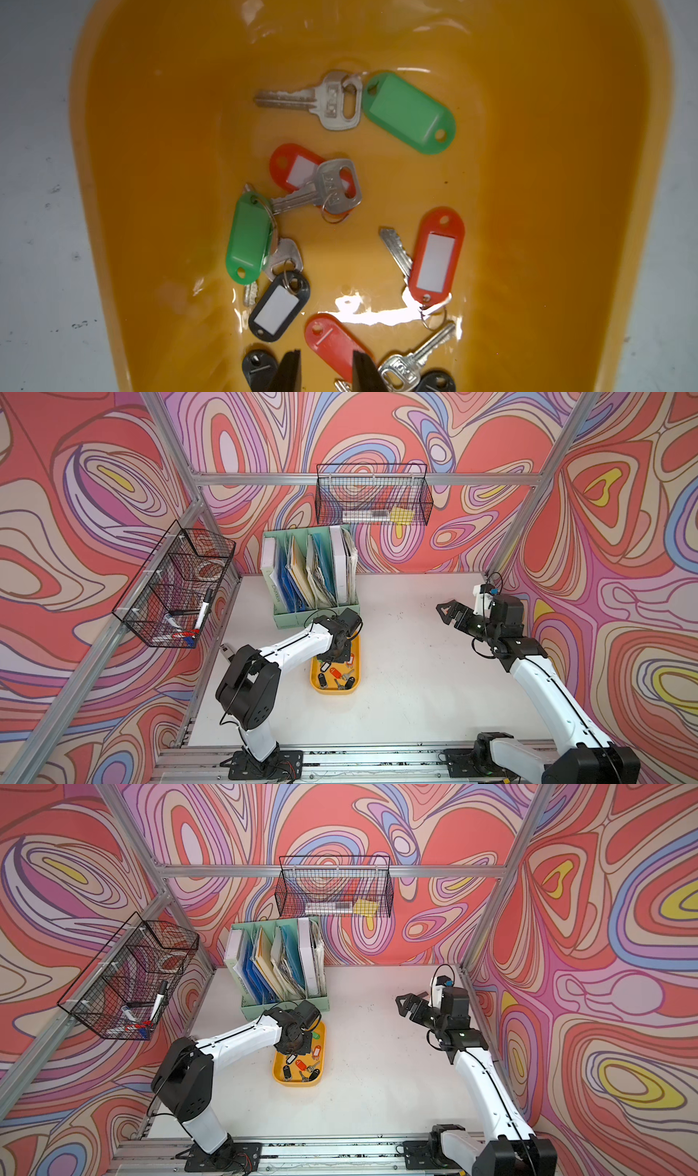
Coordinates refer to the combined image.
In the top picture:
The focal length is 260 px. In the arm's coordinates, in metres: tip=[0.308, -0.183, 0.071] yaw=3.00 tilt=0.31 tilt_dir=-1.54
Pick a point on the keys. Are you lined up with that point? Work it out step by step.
Keys: pixel (338, 187)
Going straight down, the gripper lands at: (329, 294)
Error right in the picture ~ 0.005 m
Error up in the picture ~ 0.058 m
Picture right, in the arm's axes = (cos(yaw), sin(yaw)) = (cos(3.00), sin(3.00)) = (-0.990, 0.141)
Picture up, in the arm's axes = (-sin(yaw), cos(yaw)) = (-0.141, -0.990)
Move = error right * picture right + error up * picture up = 0.005 * (-0.990, 0.141) + 0.058 * (-0.141, -0.990) = (-0.013, -0.057) m
Goal = tip + move = (0.308, -0.183) + (-0.013, -0.057) = (0.295, -0.240) m
Distance to move = sqrt((-0.013)**2 + (-0.057)**2) = 0.058 m
Lined up (within 0.02 m)? 0.058 >= 0.02, so no
